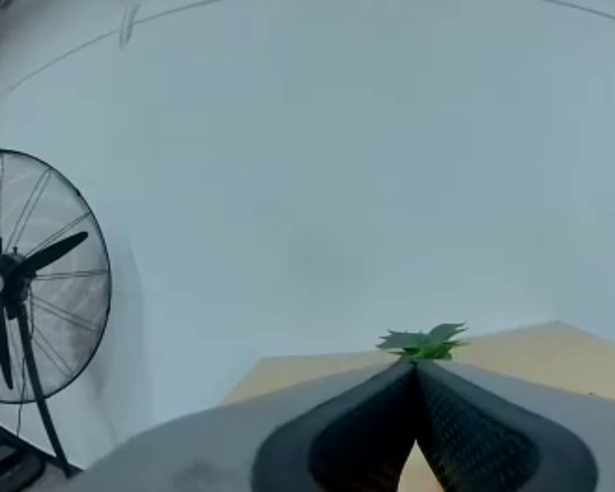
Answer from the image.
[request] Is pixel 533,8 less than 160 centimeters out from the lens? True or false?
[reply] true
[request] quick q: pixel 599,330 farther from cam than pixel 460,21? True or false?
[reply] false
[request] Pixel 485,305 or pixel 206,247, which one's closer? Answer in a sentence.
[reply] In the comparison between pixel 206,247 and pixel 485,305, the closer to the camera is pixel 485,305.
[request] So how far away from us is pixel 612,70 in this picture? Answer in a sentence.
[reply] The distance from the camera to pixel 612,70 is 58.9 centimeters.
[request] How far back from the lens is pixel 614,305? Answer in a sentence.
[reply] Judging by eye, pixel 614,305 is 62.0 centimeters from the camera.
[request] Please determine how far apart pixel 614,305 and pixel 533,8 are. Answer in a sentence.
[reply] Going straight from pixel 614,305 to pixel 533,8 covers 128.4 centimeters.
